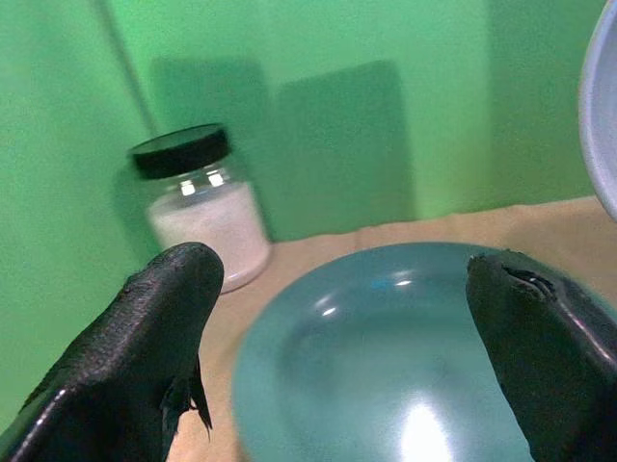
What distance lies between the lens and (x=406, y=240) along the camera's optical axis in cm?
40.6

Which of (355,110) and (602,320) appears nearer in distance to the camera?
(602,320)

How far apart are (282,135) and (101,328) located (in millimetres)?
366

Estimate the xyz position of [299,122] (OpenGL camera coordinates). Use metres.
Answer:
(-0.011, 0.112, -0.404)

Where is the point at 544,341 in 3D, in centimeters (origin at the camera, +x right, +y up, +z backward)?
(4.2, -2.0, -7.1)

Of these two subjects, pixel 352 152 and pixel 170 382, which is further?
pixel 352 152

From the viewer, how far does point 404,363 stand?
251 millimetres

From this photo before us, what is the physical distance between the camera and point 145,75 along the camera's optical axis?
0.401 m

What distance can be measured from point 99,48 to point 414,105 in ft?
1.011

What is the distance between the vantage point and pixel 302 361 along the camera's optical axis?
262mm

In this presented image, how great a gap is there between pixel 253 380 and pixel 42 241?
19.4cm

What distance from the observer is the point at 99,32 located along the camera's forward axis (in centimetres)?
37.6

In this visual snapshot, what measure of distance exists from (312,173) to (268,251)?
0.317 ft

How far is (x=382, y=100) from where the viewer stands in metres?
0.386

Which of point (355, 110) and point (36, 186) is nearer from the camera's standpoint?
point (36, 186)

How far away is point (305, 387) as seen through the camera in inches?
9.64

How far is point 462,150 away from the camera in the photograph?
39.9cm
